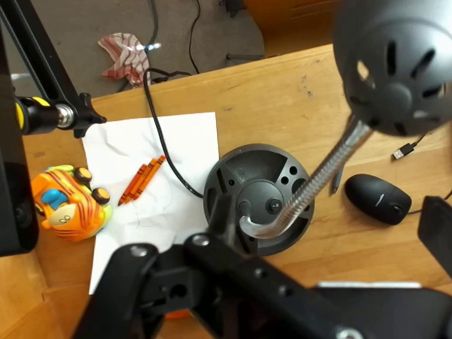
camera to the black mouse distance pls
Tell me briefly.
It's 52.7 cm away.

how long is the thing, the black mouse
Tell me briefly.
Somewhere around 10.6 cm.

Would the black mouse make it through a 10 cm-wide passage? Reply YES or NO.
YES.

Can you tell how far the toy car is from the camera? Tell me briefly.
It's roughly 51.0 cm from the lens.

